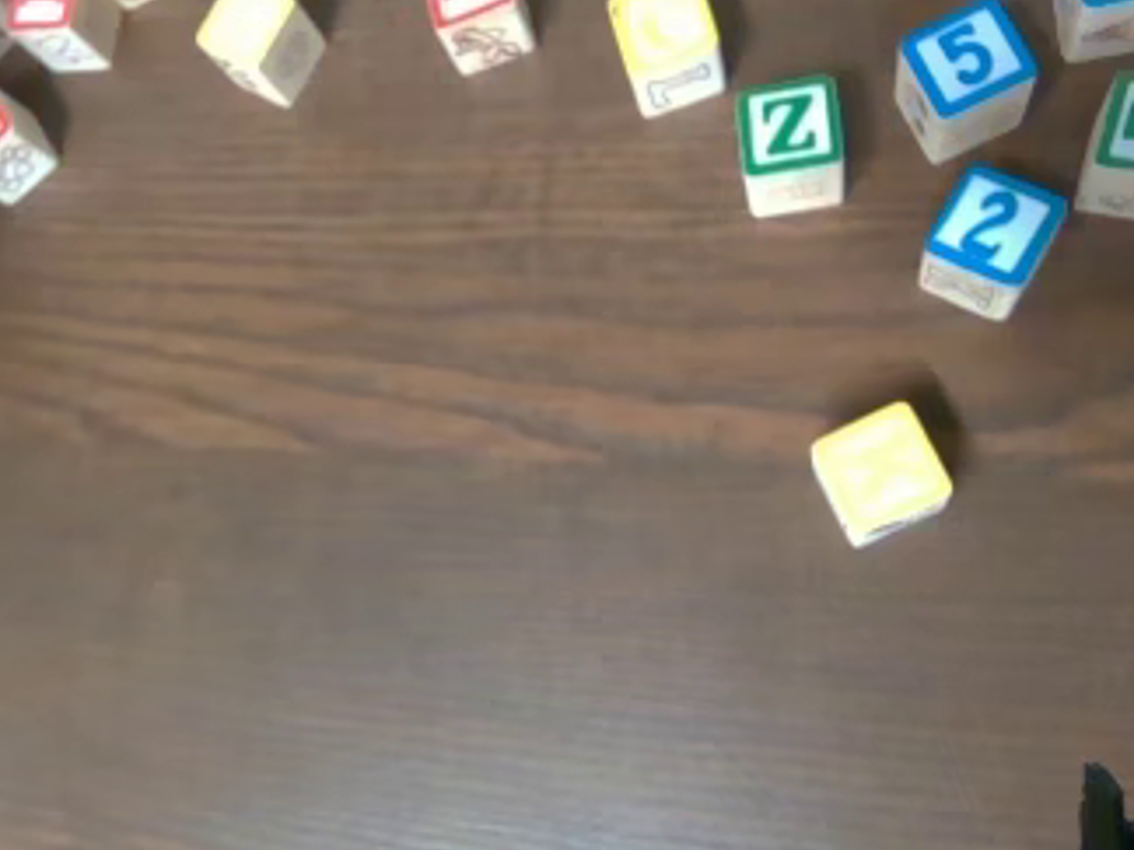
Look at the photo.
Q: Across, is the plain yellow cube located at (x=876, y=459) bigger than 0.06 m? (yes/no)
A: no
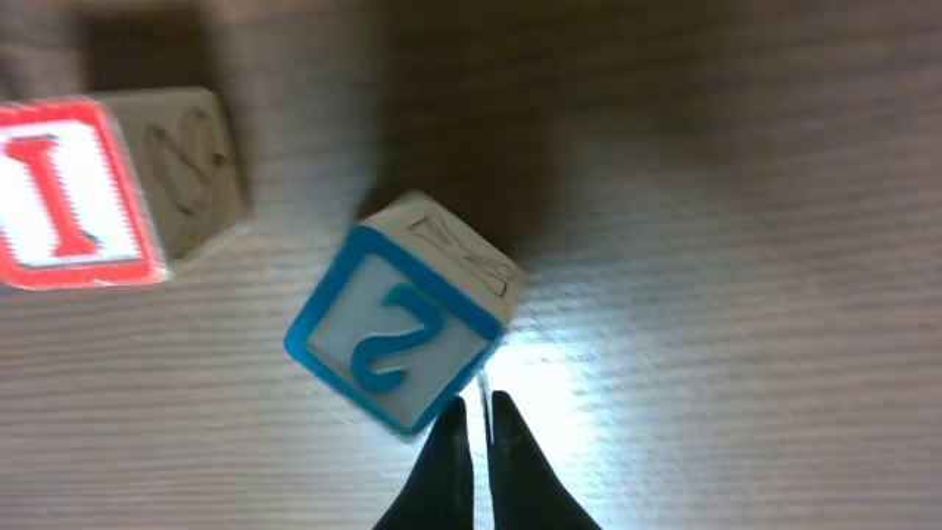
Q: Across, is the block located at (x=404, y=318) bigger than 0.064 m? (yes/no)
A: no
